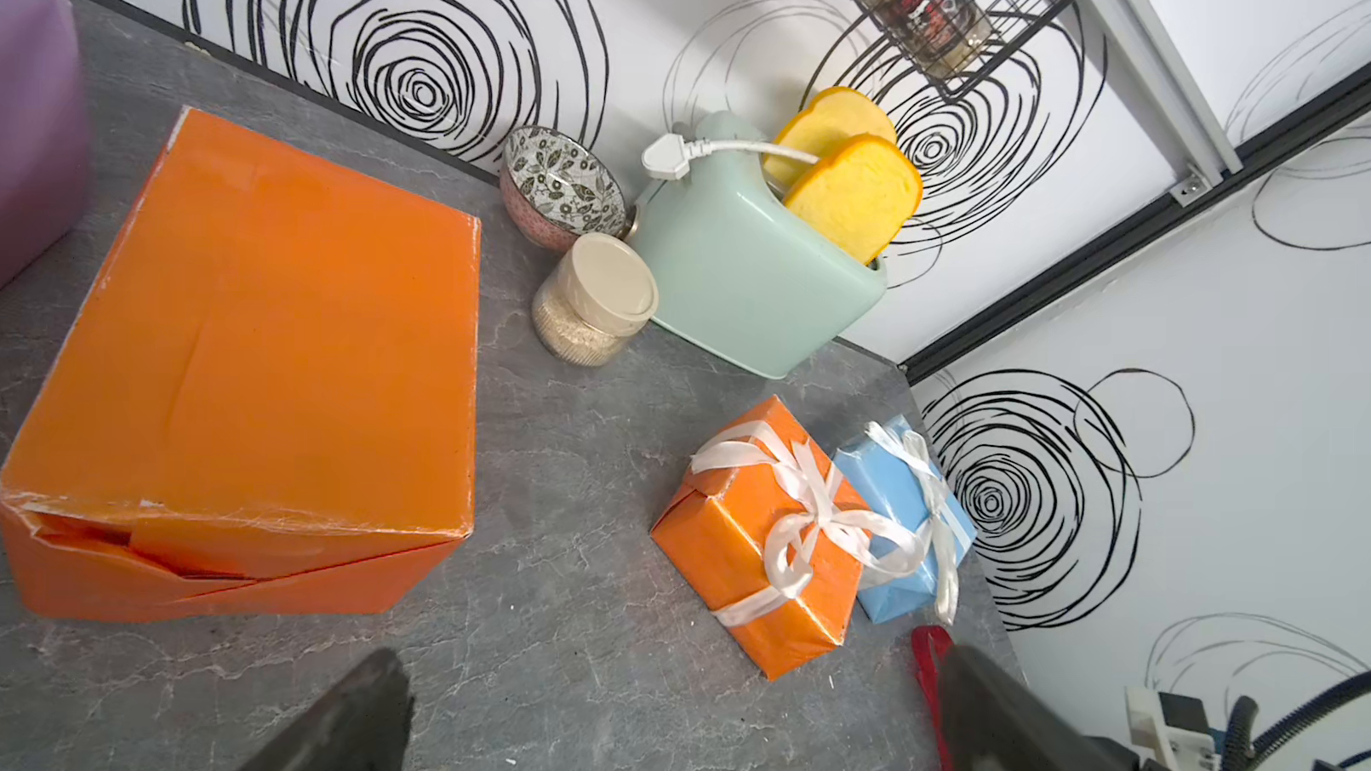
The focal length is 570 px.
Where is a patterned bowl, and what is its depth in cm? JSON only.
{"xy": [559, 191], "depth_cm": 54.0}
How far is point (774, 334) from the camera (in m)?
0.550
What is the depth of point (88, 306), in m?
0.196
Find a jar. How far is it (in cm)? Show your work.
Pixel: (599, 294)
Edge pixels: (552, 351), (636, 253)
Size in the image = √((636 − 552)² + (351 − 253)²) = 129 px
Real size ≈ 9.9 cm
Depth = focal length × real size / size in the image = 570 × 9.9 / 129 = 43.7 cm
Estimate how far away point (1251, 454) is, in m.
0.587
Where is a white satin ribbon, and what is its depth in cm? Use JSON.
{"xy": [723, 454], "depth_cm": 41.4}
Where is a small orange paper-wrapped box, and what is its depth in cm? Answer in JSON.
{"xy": [236, 468], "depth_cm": 19.9}
